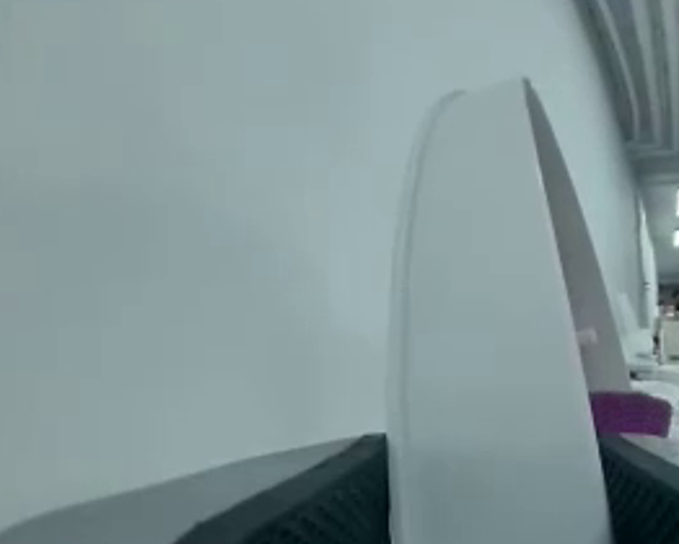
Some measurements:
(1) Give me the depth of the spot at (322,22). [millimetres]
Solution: approx. 422 millimetres
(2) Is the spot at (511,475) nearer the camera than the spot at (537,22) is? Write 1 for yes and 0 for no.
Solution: 1
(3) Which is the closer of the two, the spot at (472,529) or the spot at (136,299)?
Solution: the spot at (472,529)
